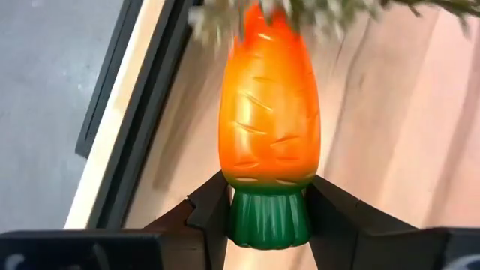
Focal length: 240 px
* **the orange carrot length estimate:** 7.6cm
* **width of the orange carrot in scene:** 3.4cm
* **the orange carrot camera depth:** 7.8cm
